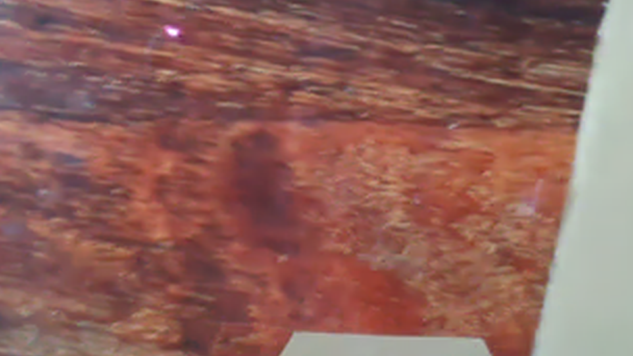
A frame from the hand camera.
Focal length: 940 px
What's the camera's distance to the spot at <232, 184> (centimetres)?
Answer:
38.0 cm
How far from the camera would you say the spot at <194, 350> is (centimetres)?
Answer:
38.2 cm
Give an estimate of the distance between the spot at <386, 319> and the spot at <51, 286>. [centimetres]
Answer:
13.6 cm
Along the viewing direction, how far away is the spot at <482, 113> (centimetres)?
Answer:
36.6 cm
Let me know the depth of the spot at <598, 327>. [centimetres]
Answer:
35.6 cm
